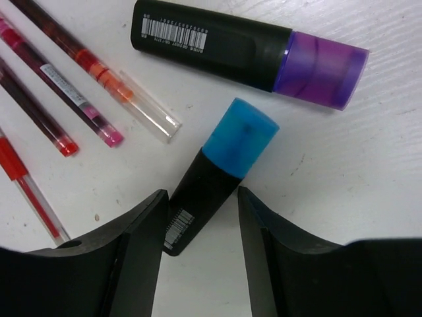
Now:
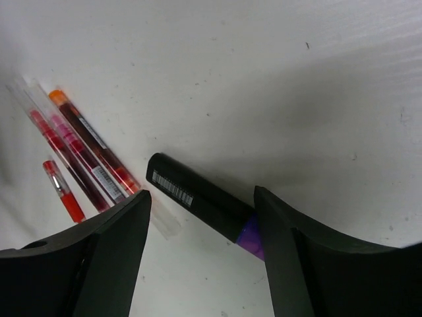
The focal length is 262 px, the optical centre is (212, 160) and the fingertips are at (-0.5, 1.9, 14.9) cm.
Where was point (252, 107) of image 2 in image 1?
out of view
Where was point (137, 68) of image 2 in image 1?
out of view
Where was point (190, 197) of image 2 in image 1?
[203, 34]
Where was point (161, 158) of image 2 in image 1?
[149, 2]
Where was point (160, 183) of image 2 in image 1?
[155, 33]
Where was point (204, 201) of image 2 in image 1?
[223, 29]
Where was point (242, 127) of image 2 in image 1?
out of view
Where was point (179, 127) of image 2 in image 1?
out of view
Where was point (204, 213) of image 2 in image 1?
[226, 51]
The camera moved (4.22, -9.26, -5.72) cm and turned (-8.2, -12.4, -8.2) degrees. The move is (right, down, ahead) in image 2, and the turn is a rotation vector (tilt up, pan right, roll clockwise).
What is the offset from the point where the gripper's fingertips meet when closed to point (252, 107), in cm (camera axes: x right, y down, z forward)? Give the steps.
Same point in image 1: out of view, so can't triangulate
Depth ≈ 13.3 cm
Right of the camera = (x − centre x) × depth / focal length = (252 − 212) × 13.3 / 262 = 2.0 cm
Down from the camera = (y − centre y) × depth / focal length = (107 − 160) × 13.3 / 262 = -2.7 cm
From the fingertips = (right, down, depth) − fingertips = (2.0, -2.7, 13.3) − (-0.5, 1.9, 14.9) = (2.5, -4.6, -1.6) cm
Between the fingers? no
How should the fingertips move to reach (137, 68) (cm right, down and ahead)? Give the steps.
Same point in image 1: out of view, so can't triangulate
Depth ≈ 15.7 cm
Right of the camera = (x − centre x) × depth / focal length = (137 − 212) × 15.7 / 262 = -4.5 cm
Down from the camera = (y − centre y) × depth / focal length = (68 − 160) × 15.7 / 262 = -5.5 cm
From the fingertips = (right, down, depth) − fingertips = (-4.5, -5.5, 15.7) − (-0.5, 1.9, 14.9) = (-4.0, -7.4, 0.8) cm
Between the fingers? no
